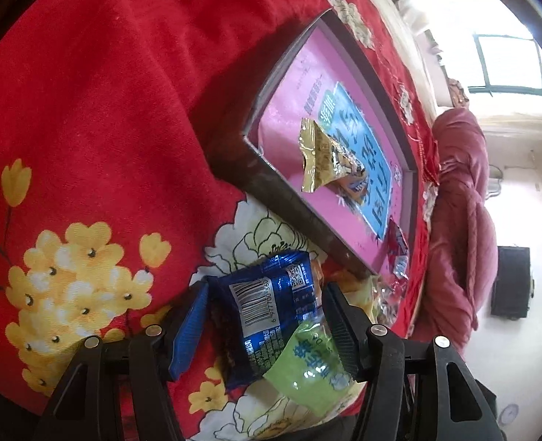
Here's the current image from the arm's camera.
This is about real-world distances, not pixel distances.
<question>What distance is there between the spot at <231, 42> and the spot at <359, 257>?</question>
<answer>7 inches.</answer>
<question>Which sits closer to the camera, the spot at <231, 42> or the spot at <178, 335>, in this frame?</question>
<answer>The spot at <178, 335>.</answer>
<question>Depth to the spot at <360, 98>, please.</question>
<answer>9 inches.</answer>
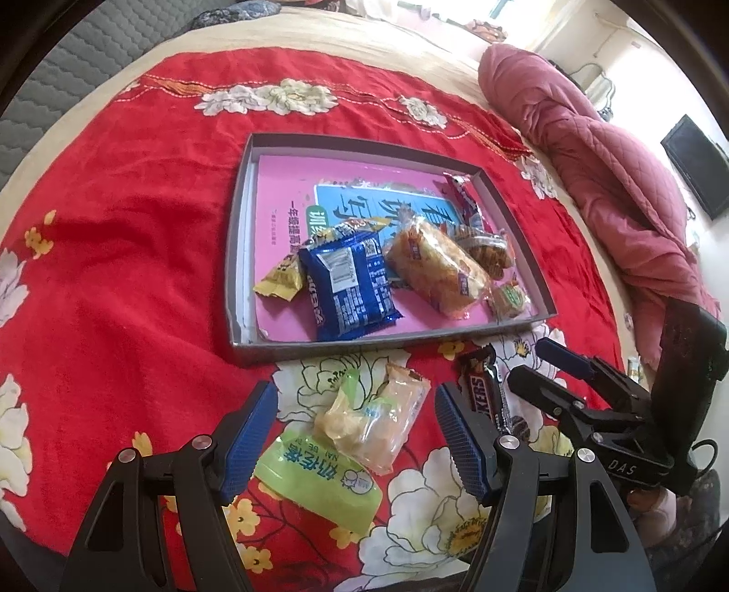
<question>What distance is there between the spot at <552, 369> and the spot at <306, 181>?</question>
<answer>13 inches.</answer>
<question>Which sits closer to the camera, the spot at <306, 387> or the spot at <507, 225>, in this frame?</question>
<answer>The spot at <306, 387>.</answer>
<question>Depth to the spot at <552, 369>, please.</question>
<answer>10 inches.</answer>
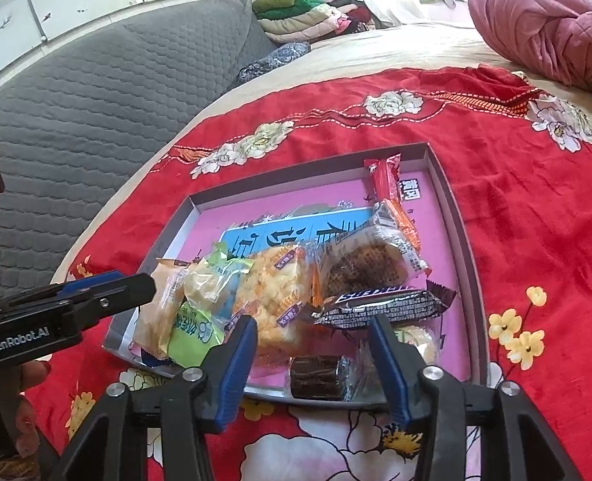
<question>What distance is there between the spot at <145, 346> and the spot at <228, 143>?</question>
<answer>16 inches.</answer>
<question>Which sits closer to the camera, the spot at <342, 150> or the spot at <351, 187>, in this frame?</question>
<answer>The spot at <351, 187>.</answer>
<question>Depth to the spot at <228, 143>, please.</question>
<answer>19 inches.</answer>
